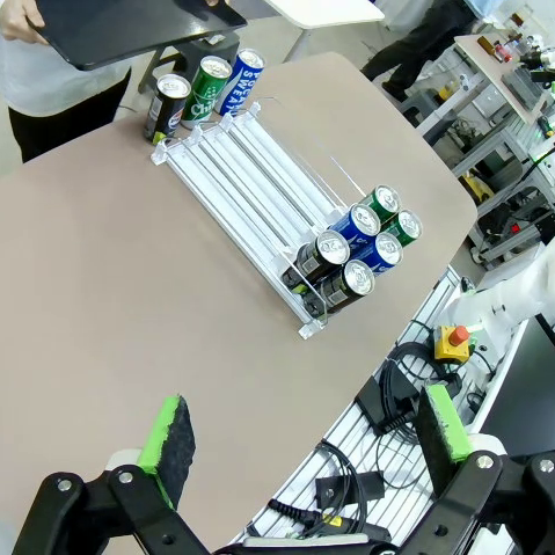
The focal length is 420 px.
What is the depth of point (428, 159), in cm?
101.3
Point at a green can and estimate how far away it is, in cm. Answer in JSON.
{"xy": [406, 225], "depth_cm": 62.8}
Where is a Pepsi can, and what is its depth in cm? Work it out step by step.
Location: (359, 225)
Edges: (347, 214), (371, 240)
Size in pixels = √((371 - 347)² + (240 - 214)²) = 35 px
Actual size ≈ 5.3 cm
Depth = focal length × actual size / size in pixels = 420 × 5.3 / 35 = 63.6 cm
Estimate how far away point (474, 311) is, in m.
0.96
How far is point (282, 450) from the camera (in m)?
0.56
